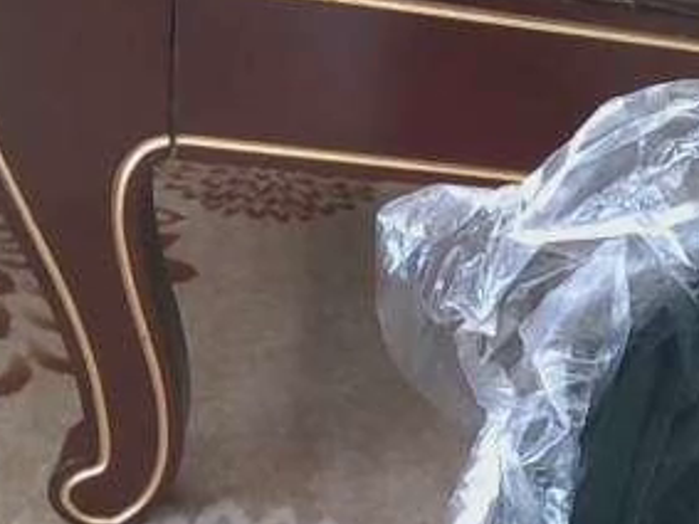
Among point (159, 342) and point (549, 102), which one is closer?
point (549, 102)

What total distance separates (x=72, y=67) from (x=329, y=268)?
529 mm

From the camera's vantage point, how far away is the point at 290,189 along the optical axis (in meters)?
1.173

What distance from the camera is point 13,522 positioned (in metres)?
0.694

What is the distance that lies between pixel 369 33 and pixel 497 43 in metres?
0.067

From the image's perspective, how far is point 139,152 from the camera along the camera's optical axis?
1.826ft

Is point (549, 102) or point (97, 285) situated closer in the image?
point (549, 102)

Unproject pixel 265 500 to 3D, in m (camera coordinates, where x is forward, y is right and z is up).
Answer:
(0.737, -0.065, -0.183)

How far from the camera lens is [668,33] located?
1.696 feet

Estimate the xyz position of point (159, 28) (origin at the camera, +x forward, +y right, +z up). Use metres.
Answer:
(0.521, -0.095, 0.117)

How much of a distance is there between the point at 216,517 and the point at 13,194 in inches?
11.13

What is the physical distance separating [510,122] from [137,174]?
21.1 centimetres

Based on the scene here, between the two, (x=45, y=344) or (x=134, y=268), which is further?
(x=45, y=344)

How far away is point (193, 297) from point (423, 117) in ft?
1.604

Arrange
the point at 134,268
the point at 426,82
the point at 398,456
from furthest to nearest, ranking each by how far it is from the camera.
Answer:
1. the point at 398,456
2. the point at 134,268
3. the point at 426,82

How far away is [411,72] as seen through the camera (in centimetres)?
53.0

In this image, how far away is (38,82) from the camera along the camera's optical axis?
0.536 meters

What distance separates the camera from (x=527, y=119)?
1.782 ft

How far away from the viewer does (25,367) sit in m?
0.850

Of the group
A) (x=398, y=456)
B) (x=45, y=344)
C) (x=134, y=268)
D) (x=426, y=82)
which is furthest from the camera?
(x=45, y=344)

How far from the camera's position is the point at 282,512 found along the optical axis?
72.5cm

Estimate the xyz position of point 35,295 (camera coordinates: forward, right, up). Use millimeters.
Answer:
(947, -294, -34)

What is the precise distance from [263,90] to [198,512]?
33.8 cm
